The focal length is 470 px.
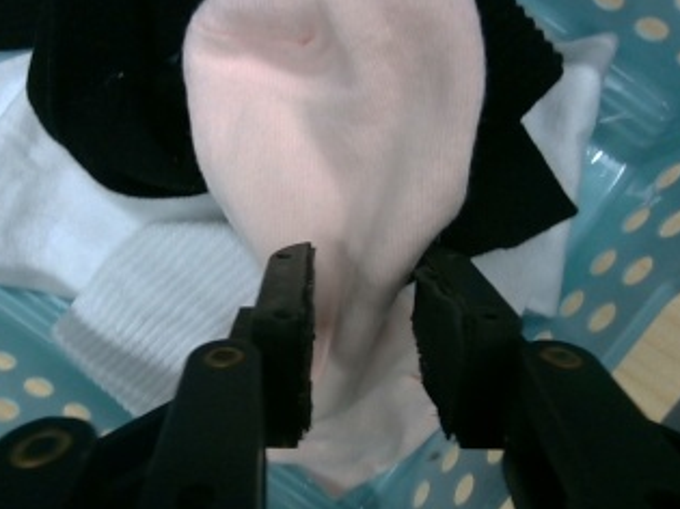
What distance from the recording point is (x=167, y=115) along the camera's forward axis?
132 millimetres

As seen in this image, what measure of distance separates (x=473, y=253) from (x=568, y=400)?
2.29 inches

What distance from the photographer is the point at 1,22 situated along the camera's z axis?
14.9cm

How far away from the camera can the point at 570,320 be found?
13.7cm

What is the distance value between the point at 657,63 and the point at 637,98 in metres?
0.013

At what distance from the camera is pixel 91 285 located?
0.156 m

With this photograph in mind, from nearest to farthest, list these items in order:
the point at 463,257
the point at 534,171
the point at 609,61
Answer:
1. the point at 463,257
2. the point at 534,171
3. the point at 609,61

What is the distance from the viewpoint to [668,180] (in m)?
0.138

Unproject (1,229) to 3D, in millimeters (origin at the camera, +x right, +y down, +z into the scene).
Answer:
(-113, -8, 152)

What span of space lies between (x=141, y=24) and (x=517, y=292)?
13.4 cm

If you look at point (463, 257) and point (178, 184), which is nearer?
point (463, 257)

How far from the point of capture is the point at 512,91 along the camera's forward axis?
0.344 ft

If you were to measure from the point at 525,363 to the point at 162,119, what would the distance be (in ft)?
0.371

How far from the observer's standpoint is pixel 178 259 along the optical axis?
0.497 ft

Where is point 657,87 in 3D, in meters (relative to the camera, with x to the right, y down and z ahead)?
(0.098, -0.052, 0.148)

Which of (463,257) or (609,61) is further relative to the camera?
(609,61)

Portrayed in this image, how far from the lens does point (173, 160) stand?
0.422 feet
